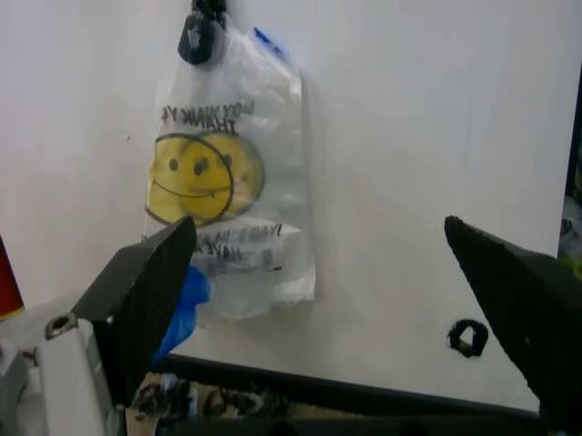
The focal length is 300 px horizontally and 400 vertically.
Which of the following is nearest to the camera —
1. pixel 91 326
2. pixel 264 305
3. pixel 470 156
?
pixel 91 326

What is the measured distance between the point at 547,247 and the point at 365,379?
0.33m

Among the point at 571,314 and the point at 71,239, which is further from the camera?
the point at 71,239

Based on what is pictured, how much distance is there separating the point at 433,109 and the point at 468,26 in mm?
87

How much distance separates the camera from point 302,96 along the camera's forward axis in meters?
0.46

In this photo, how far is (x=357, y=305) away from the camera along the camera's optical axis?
532 millimetres

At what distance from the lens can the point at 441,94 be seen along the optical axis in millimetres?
417

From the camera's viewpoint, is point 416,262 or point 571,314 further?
point 416,262

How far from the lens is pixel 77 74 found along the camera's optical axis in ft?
2.01

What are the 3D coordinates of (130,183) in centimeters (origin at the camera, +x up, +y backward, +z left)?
(5.6, -63.6, 34.2)

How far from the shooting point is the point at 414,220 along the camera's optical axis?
468 millimetres

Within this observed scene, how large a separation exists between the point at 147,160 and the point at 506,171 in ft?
2.07

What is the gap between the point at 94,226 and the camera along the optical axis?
0.70 metres

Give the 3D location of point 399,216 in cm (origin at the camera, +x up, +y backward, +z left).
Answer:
(0.3, -47.4, -17.9)

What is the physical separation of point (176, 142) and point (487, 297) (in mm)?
465

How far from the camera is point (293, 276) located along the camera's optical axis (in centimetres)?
51.6

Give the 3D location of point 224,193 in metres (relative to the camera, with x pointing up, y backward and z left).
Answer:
(0.032, -0.502, 0.109)

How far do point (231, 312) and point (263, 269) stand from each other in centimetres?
7.7

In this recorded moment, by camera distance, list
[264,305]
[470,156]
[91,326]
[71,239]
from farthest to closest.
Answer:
[71,239]
[264,305]
[470,156]
[91,326]

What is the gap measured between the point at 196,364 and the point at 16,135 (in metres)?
0.61

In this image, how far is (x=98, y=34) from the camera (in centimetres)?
57.4

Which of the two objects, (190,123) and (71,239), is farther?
(71,239)

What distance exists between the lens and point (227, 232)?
1.660 ft
